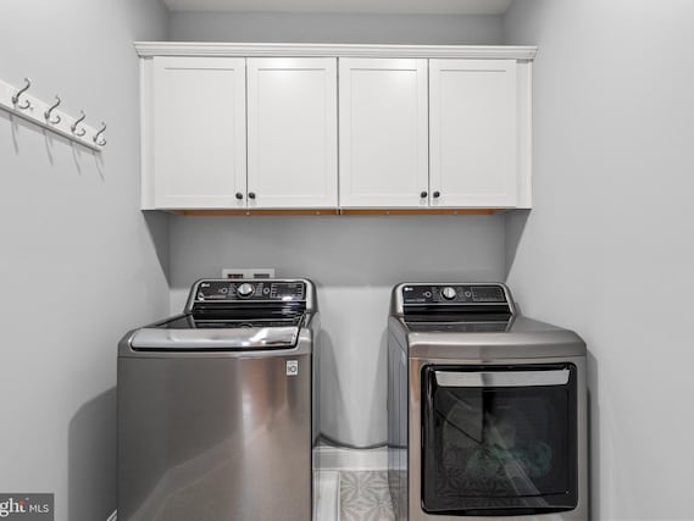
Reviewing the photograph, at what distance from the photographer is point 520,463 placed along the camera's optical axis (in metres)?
1.45

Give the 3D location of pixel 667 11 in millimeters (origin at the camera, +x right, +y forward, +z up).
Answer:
(873, 1094, 677)

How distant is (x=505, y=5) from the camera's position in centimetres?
217

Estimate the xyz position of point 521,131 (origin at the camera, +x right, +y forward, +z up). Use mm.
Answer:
(842, 1961, 623)

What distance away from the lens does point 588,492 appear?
4.76 ft

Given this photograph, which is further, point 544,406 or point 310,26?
point 310,26

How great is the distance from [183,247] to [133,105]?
29.4 inches

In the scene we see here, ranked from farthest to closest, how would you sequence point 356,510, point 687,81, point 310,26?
point 310,26
point 356,510
point 687,81

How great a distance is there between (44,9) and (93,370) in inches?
48.1

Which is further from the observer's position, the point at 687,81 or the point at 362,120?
the point at 362,120

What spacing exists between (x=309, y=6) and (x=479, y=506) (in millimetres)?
2438

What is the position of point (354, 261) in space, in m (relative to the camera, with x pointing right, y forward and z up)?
(0.04, 2.29, -0.01)

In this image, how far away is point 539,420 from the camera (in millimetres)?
1450

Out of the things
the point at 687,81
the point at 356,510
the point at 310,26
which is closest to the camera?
the point at 687,81

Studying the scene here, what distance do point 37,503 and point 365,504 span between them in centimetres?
131

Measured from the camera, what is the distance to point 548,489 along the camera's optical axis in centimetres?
144

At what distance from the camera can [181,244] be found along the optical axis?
2.29 metres

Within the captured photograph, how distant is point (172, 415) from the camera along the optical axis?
4.69ft

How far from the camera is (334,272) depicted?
2.29 m

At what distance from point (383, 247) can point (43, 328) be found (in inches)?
60.4

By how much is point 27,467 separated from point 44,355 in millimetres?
325

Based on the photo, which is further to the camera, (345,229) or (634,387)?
(345,229)

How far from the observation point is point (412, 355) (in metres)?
1.44
